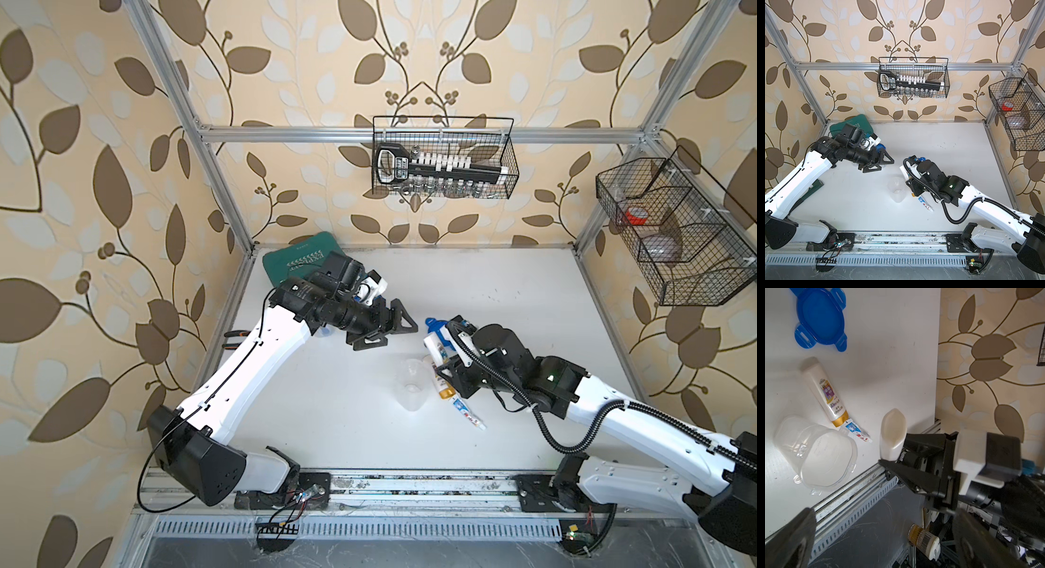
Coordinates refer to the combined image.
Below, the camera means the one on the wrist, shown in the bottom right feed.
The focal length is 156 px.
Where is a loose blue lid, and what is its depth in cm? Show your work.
Location: (819, 319)
Opposite edges: (798, 320), (844, 318)
Span in pixels = sqrt((844 - 798)^2 + (320 - 318)^2) = 46 px
Actual span ≈ 8.4 cm
Distance from the camera = focal length * actual span / span in pixels = 156 * 8.4 / 46 = 28.5 cm
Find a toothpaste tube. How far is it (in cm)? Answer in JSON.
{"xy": [857, 433], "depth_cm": 39.7}
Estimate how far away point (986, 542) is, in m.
0.067
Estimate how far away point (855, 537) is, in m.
0.466
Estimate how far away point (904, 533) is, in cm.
70.9
